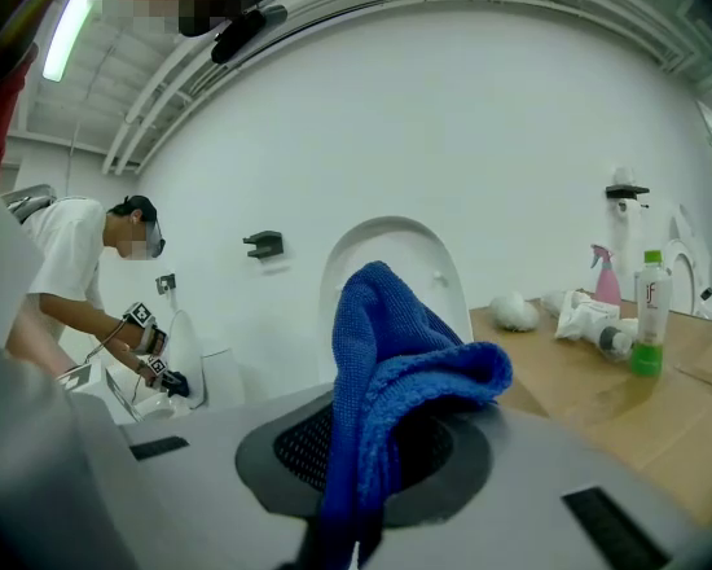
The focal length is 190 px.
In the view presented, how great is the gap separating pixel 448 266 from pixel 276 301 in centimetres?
84.1

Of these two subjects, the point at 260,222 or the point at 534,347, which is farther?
the point at 260,222

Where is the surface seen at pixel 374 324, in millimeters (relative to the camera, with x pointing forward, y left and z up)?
(97, -9, -20)

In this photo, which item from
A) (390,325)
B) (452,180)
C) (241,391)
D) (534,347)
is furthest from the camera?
(241,391)

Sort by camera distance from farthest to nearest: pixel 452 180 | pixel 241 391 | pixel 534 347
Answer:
pixel 241 391 → pixel 452 180 → pixel 534 347

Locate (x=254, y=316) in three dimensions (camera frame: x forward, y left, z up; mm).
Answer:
(1026, 569, -177)

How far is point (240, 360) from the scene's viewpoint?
43.40 inches

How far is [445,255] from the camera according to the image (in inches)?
16.60

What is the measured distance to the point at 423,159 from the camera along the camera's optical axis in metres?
0.71

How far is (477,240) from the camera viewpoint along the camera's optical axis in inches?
26.79

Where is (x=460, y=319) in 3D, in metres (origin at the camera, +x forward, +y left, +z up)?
(0.400, -0.233, -0.078)

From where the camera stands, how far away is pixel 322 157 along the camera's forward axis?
0.84 metres

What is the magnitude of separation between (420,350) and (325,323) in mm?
442

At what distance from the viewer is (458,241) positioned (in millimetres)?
702

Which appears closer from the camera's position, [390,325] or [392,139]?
[390,325]

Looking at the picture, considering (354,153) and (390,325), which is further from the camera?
(354,153)

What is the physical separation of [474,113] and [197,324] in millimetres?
2109

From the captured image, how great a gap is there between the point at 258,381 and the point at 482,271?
1.33 meters

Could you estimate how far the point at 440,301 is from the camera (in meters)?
0.44

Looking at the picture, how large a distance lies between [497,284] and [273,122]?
4.771 ft

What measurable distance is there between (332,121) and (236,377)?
1.42m

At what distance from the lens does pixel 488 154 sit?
0.63 metres

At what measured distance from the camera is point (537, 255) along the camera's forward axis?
60.5cm
